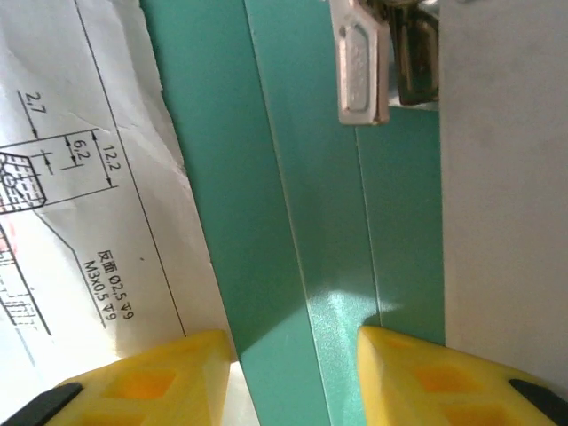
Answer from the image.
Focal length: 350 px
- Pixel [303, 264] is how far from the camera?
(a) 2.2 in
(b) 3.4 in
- (b)
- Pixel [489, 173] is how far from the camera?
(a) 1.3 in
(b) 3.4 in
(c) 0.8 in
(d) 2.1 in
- (d)
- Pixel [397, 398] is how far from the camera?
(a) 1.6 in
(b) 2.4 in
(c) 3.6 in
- (b)
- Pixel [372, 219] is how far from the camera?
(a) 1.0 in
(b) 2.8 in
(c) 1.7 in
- (b)
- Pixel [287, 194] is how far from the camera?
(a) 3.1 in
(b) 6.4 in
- (a)
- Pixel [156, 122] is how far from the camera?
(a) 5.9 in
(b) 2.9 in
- (b)
